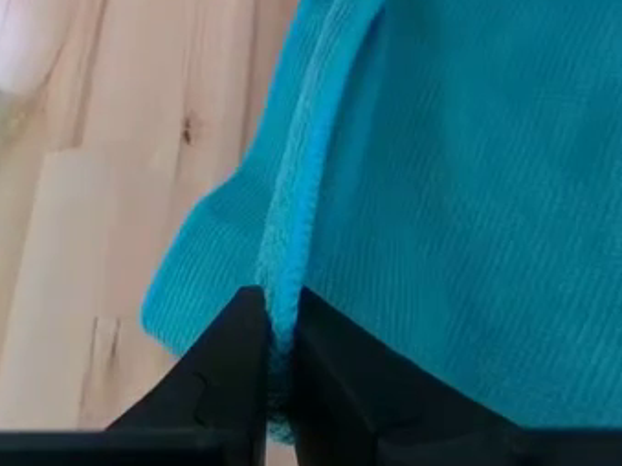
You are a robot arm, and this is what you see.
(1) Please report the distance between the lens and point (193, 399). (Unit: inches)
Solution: Estimated at 2.5in.
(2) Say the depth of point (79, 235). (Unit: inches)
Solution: Point (79, 235) sits about 8.7in away.
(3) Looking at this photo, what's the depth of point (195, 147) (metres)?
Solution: 0.213m or so.
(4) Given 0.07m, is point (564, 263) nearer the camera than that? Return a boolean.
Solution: False
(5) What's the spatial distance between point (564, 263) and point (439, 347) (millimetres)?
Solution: Roughly 36mm.
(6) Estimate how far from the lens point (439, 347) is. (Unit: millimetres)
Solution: The camera is 155mm from point (439, 347).
